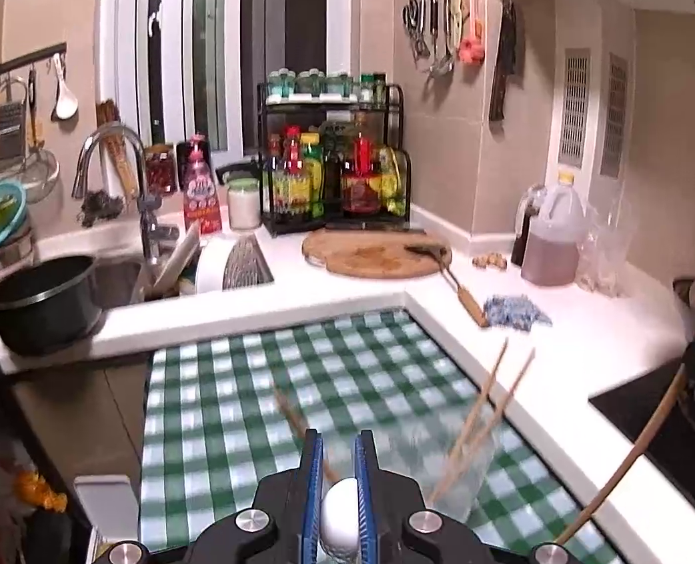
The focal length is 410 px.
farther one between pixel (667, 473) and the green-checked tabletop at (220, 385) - the green-checked tabletop at (220, 385)
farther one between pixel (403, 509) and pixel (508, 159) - pixel (508, 159)
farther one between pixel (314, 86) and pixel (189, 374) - pixel (314, 86)
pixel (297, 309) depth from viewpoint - 73.3 centimeters
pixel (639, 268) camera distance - 82.8 centimeters
